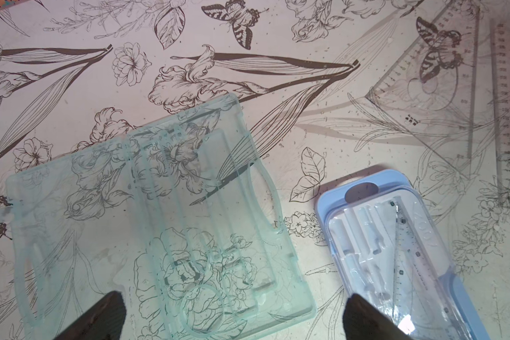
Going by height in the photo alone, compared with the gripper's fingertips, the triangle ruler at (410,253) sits higher.
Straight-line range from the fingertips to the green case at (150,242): 19.9 cm.
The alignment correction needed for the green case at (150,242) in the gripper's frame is 10.0 cm to the left and 9.6 cm down.
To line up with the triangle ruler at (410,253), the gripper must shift right.
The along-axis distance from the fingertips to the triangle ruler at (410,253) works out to 11.1 cm.
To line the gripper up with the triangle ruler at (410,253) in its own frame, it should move 18.0 cm to the right and 8.0 cm down.
